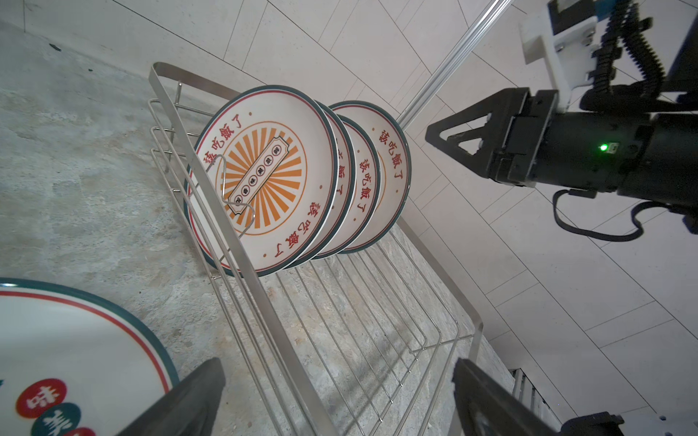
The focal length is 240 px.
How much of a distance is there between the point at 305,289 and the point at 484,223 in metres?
0.59

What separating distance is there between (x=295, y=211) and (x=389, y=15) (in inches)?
22.54

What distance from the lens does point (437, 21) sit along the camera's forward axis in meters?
0.63

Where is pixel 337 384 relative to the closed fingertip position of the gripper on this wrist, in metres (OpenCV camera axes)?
(0.002, 0.110, 0.181)

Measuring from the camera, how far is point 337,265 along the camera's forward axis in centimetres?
40.8

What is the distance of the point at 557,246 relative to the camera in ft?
1.93

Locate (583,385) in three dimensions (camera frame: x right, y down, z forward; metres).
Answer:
(0.565, 0.326, 0.554)

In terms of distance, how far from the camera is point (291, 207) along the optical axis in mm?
234

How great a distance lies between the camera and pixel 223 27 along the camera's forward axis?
43.1 centimetres

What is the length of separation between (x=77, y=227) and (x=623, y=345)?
3.014ft

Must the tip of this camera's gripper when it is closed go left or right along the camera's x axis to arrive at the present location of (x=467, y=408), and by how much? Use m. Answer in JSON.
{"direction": "right", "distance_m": 0.045}

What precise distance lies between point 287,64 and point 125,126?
0.34 meters

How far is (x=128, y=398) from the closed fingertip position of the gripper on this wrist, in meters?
0.16

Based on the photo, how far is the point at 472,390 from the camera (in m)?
0.08

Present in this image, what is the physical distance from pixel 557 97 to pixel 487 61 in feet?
2.16

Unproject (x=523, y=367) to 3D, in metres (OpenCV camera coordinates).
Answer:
(0.483, 0.326, 0.626)

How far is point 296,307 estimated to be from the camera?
0.30 metres

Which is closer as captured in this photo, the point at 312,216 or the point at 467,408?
the point at 467,408

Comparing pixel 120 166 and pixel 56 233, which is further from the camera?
pixel 120 166

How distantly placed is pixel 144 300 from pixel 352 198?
0.20 m

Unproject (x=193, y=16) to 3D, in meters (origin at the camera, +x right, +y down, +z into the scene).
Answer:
(-0.237, -0.334, 0.401)

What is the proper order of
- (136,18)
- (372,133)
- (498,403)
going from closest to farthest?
1. (498,403)
2. (372,133)
3. (136,18)

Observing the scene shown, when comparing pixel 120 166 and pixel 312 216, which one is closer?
pixel 312 216

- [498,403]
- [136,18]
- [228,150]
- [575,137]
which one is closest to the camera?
[498,403]

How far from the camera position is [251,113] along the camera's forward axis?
0.857 ft

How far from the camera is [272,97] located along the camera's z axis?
0.814ft

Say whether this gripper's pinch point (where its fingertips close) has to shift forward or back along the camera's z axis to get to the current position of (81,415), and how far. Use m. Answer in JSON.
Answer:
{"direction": "forward", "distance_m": 0.049}
